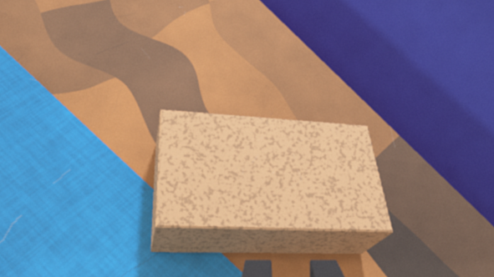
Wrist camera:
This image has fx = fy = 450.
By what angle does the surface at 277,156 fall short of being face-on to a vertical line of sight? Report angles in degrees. around 0°
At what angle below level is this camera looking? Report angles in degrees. around 56°
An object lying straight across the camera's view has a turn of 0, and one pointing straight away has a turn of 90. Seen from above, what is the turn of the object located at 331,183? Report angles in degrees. around 4°
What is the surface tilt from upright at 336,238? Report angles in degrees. around 0°
